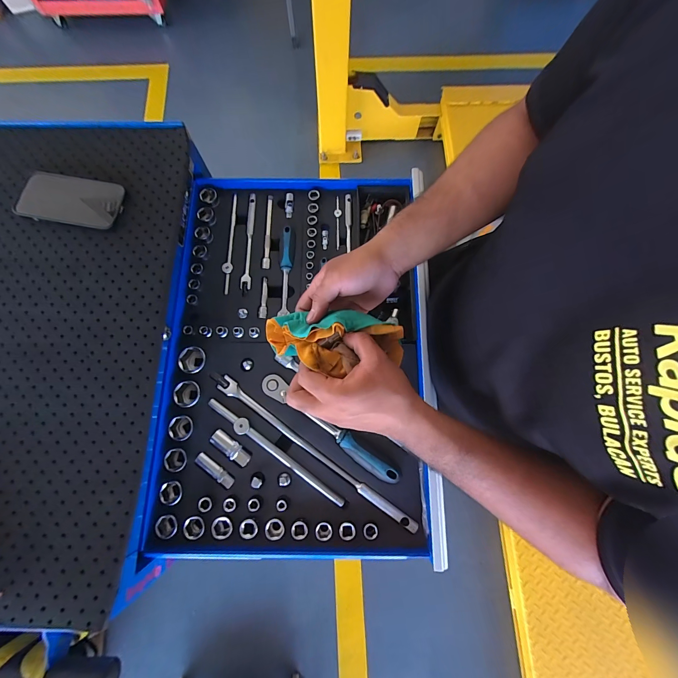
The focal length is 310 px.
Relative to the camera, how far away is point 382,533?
0.43m

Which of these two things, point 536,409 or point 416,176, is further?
point 416,176

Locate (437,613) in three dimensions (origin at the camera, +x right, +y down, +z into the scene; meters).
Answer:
(0.381, 1.064, 1.203)

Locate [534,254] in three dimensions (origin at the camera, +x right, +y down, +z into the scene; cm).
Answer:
(15.1, -6.5, 23.9)

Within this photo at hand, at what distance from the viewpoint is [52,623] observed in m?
0.33

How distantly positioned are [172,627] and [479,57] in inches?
139.36

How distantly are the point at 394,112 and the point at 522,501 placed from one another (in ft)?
6.04

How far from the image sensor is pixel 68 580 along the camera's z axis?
1.131ft

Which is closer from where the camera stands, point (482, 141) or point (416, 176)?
point (482, 141)

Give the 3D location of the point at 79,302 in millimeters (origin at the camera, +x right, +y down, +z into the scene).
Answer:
(-361, -50, 433)

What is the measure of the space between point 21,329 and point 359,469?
1.678 feet

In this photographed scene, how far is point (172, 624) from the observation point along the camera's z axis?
1266 mm

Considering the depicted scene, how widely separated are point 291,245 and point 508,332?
0.38 m

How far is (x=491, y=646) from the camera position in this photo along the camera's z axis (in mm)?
1172

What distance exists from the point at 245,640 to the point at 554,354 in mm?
1541

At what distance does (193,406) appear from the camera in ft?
1.54

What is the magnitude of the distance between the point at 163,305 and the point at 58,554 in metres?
0.31

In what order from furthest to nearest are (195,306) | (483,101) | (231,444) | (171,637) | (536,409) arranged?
(483,101) → (171,637) → (195,306) → (231,444) → (536,409)

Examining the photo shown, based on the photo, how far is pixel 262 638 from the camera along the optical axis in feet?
3.85

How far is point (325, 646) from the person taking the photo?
1183 mm

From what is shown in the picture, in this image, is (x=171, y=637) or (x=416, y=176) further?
(x=171, y=637)

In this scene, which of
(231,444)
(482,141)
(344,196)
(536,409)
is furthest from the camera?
(344,196)

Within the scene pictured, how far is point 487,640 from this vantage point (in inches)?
46.39
